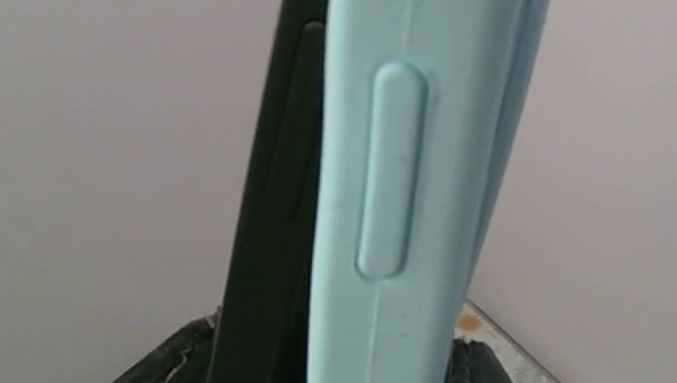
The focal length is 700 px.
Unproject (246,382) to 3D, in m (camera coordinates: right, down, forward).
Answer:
(-0.010, 0.020, 0.077)

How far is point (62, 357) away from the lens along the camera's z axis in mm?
711

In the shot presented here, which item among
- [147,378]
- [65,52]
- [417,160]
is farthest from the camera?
[65,52]

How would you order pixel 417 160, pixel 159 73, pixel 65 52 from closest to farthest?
pixel 417 160 < pixel 65 52 < pixel 159 73

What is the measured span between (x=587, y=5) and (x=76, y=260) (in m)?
0.506

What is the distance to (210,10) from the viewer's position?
2.068 ft

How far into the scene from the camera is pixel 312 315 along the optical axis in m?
0.067

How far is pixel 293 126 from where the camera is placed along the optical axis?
0.217 feet

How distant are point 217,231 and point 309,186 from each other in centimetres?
66.7

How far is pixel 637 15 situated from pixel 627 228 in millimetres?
173

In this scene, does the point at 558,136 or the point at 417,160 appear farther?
the point at 558,136

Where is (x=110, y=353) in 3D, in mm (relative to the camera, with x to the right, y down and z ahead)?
(-226, 161, 731)

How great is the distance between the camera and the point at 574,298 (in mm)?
636

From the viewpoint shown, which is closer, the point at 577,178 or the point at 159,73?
the point at 577,178

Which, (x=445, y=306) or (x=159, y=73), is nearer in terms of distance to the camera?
(x=445, y=306)

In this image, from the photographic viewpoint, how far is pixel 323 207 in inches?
2.42

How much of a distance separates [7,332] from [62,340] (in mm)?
50

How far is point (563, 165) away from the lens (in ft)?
1.912

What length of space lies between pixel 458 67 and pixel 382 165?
10 millimetres

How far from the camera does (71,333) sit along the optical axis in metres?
0.705

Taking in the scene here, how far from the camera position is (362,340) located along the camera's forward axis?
66 mm

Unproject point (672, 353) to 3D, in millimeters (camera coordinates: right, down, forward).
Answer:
(264, 127, 533)

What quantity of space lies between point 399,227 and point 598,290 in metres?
0.587
